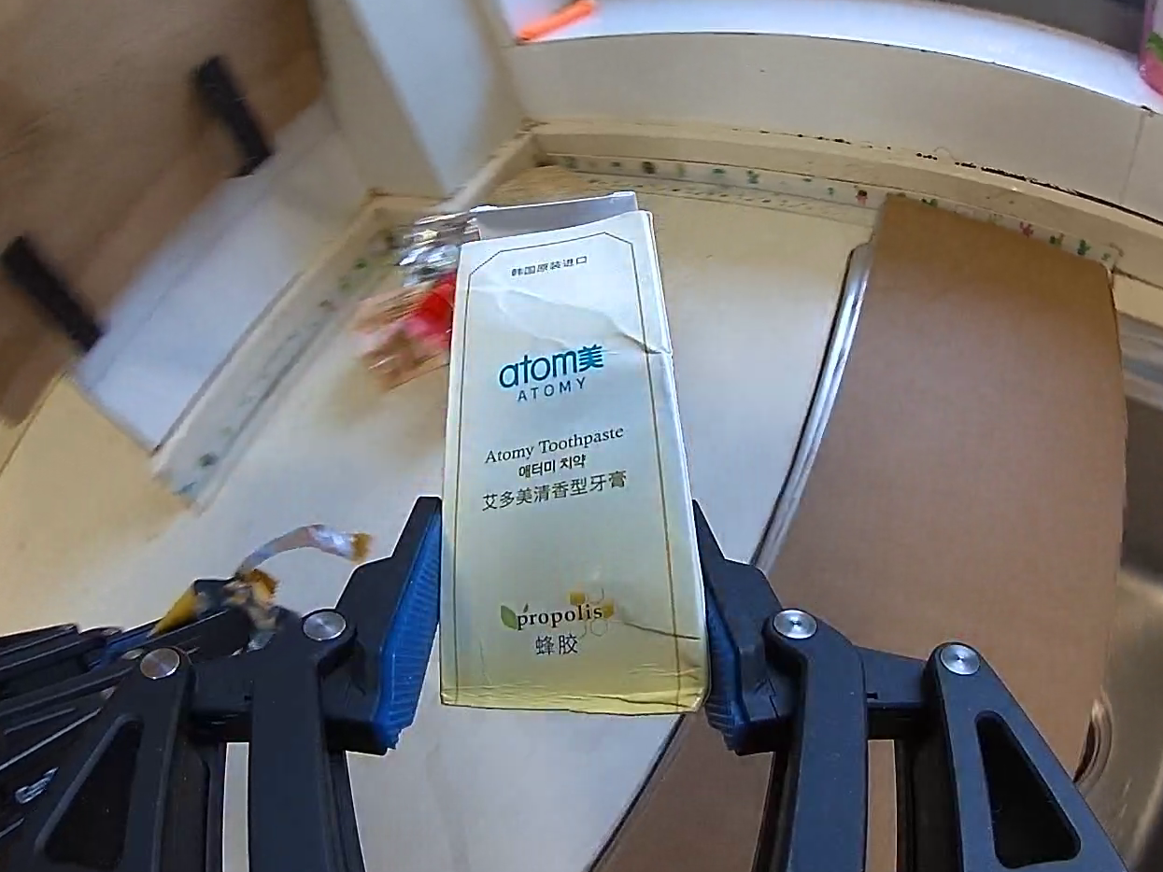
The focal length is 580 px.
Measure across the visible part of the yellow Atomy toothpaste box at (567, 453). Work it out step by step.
Real size ≈ 4.9 cm
Endpoints: (446, 453), (683, 453)
Size in the image = 683 − 446 = 237 px
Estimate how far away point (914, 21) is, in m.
0.252
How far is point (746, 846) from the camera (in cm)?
13.4
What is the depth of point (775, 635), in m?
0.076
